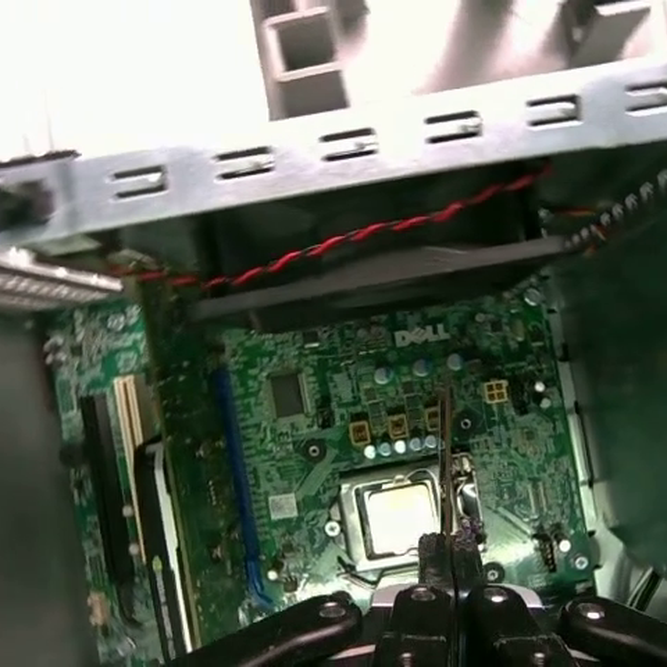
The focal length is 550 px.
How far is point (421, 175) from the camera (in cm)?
12.2
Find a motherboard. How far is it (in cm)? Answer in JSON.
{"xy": [306, 438], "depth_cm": 26.8}
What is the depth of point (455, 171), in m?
0.123
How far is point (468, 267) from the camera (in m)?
0.128
